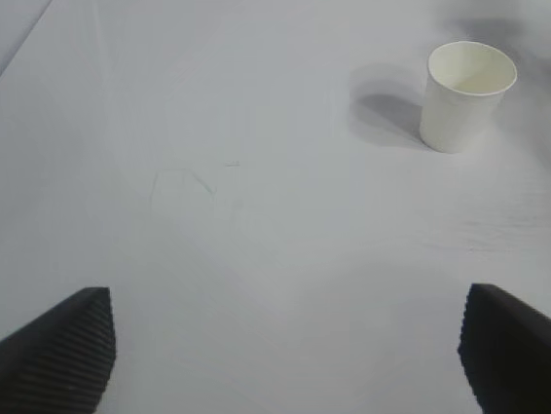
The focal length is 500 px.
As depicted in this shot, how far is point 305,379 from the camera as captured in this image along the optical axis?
1.182ft

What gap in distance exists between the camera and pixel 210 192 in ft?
1.518

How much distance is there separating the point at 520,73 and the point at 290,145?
28.1 centimetres

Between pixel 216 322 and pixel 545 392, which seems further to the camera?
pixel 216 322

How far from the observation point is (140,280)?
411 millimetres

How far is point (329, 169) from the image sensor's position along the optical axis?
1.562 ft

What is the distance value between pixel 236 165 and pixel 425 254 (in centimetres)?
19.3

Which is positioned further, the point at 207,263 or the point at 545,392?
the point at 207,263

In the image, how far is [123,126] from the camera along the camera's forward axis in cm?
51.7

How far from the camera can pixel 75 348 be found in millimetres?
105

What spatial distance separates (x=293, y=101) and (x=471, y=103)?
7.37 inches

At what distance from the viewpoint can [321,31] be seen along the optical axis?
611 mm

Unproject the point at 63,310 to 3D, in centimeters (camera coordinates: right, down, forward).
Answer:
(-4.4, 2.1, 10.6)

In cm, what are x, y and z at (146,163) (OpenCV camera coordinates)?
(-12.3, -4.2, 48.5)

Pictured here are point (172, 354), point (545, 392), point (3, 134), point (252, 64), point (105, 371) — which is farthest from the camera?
point (252, 64)

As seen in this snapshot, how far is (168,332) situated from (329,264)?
0.449ft

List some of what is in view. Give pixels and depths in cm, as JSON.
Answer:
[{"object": "cup", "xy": [466, 94], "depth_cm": 41.3}]

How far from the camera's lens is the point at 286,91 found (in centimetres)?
54.5
